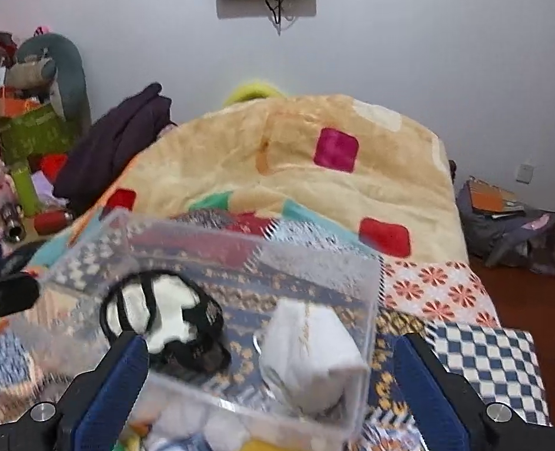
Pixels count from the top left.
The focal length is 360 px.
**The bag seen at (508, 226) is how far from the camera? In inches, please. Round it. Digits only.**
46

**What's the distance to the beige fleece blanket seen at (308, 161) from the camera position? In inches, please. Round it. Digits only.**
28

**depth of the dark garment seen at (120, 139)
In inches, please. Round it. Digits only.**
34

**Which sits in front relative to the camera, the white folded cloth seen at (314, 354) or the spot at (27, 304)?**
spot at (27, 304)

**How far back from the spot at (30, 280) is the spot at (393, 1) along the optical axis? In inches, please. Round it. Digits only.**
42

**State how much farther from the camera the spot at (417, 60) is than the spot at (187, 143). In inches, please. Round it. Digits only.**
20

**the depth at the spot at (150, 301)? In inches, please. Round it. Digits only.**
12

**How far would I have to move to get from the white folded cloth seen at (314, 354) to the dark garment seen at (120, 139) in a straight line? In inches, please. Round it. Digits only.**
33

